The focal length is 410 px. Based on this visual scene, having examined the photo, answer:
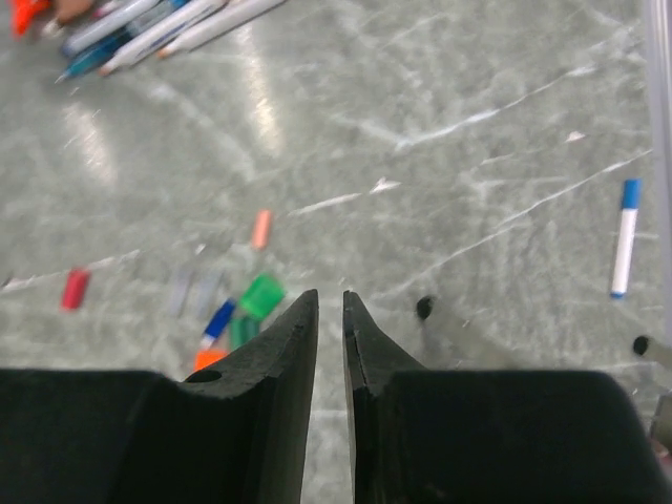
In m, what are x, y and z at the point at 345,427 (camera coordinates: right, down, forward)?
(0.002, 0.167, 0.386)

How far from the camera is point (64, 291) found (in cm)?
30.8

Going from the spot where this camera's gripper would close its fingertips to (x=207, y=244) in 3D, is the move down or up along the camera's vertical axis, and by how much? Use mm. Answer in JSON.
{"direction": "up", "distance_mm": 23}

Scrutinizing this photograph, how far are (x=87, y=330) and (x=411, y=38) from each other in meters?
0.352

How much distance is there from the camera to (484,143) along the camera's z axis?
1.222 feet

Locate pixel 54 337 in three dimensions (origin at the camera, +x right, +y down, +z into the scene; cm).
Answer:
(-22.5, 6.8, 31.7)

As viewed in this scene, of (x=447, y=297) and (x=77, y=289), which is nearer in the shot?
(x=77, y=289)

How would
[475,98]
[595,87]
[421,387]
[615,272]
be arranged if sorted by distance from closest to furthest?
[421,387]
[475,98]
[595,87]
[615,272]

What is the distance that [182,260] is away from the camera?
330mm

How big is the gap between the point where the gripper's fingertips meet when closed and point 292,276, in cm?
20.6

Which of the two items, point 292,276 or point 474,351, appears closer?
point 292,276

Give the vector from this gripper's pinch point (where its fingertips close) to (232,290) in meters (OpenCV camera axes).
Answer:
(-0.087, 0.015, 0.193)

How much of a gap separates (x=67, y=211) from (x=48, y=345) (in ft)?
0.349

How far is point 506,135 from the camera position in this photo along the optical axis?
0.376 metres

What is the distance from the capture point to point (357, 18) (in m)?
0.330

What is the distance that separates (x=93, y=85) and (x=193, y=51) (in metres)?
0.075

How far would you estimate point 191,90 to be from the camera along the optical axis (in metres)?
0.312

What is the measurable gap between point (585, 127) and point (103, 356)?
47.5 cm

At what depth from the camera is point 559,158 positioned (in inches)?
15.43

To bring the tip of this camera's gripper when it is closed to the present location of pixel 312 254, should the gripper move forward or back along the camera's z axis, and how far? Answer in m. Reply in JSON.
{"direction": "forward", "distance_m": 0.204}

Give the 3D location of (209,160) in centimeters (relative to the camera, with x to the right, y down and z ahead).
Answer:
(-10.5, -7.0, 32.2)

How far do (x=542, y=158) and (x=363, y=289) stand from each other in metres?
0.210

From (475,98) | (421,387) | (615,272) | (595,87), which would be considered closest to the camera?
(421,387)

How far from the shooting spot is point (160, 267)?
1.071ft

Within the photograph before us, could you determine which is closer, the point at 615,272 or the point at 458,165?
the point at 458,165

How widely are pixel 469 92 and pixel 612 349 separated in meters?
0.316

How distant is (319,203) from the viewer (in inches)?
13.67
